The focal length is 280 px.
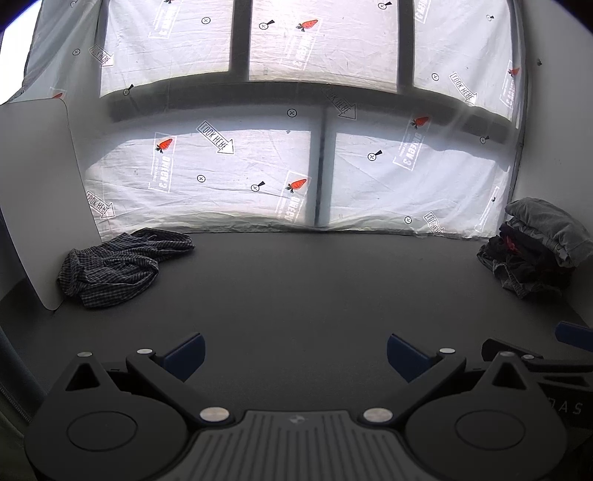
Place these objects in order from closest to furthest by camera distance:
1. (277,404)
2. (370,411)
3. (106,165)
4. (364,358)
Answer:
(370,411), (277,404), (364,358), (106,165)

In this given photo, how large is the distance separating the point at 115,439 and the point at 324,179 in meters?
0.931

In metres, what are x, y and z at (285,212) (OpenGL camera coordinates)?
(-0.037, 0.202, -0.974)

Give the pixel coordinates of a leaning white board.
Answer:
(33, 192)

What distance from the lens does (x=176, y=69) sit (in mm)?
665

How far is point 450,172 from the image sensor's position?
89.6 centimetres

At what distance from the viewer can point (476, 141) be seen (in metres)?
0.821

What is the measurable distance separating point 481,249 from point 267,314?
2.640 ft

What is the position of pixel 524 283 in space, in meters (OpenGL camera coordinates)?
(0.680, -0.040, -0.640)

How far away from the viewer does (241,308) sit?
2.033 ft

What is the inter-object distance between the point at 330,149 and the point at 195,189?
0.471 meters

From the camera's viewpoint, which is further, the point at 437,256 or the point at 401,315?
the point at 437,256

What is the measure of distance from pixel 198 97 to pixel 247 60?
0.192m

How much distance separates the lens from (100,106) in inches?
26.40

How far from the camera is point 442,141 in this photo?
82.9 cm

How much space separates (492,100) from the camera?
728 millimetres

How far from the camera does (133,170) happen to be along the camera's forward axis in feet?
2.687

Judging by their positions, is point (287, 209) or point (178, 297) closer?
point (178, 297)
